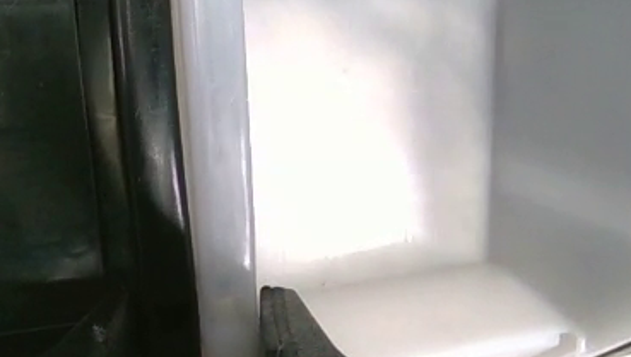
the depth at point column 231, row 161?
about 126 millimetres

In terms of distance to the camera, which is greater: point column 560, row 36 or point column 178, row 287?
point column 560, row 36

What is the depth value of point column 498, row 296?
about 225 millimetres

Along the viewing direction, how far away is point column 206, row 77?
about 122 millimetres

From where this photo was taken, how far away is point column 488, row 313?
about 218 millimetres

Can you tell how far point column 505, row 152 is from the camera?
about 231 millimetres

